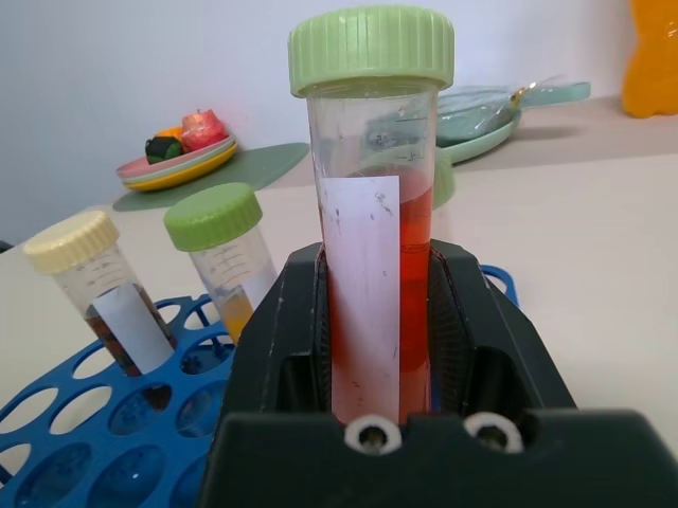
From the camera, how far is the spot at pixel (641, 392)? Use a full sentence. The camera sees the spot at pixel (641, 392) at a depth of 16.4 cm.
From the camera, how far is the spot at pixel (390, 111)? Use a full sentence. The camera sees the spot at pixel (390, 111) at a depth of 7.6 cm.
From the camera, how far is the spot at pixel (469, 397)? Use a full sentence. The camera sees the spot at pixel (469, 397) at a depth of 6.8 cm.
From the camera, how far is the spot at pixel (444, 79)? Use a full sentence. The camera sees the spot at pixel (444, 79) at a depth of 7.7 cm.
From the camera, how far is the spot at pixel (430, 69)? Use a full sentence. The camera sees the spot at pixel (430, 69) at a depth of 7.3 cm.
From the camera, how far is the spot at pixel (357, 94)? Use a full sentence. The camera sees the spot at pixel (357, 94) at a depth of 7.6 cm.
